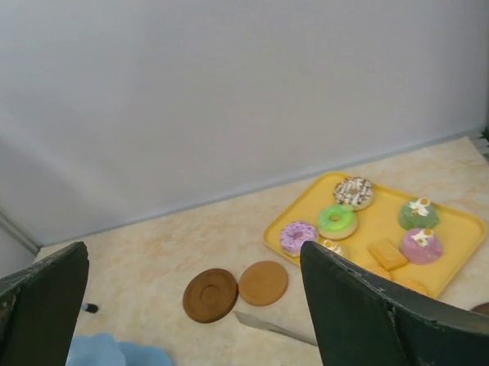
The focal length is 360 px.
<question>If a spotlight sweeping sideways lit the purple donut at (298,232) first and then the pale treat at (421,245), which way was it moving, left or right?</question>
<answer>right</answer>
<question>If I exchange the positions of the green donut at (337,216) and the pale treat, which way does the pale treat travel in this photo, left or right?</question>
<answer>left</answer>
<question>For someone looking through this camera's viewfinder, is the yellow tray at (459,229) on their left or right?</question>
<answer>right</answer>
